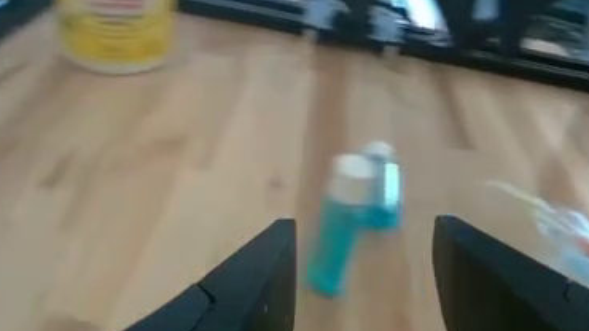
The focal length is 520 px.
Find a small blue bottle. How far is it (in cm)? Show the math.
Pixel: (354, 175)
Edge pixels: (320, 219), (364, 230)
Apparent size = √((364 − 320)² + (230 − 219)²) = 45 px
True size ≈ 2.6 cm
Depth = focal length × true size ÷ apparent size = 520 × 2.6 ÷ 45 = 30.0 cm
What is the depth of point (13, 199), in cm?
33.6
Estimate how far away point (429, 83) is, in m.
0.62
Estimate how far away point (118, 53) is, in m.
0.48
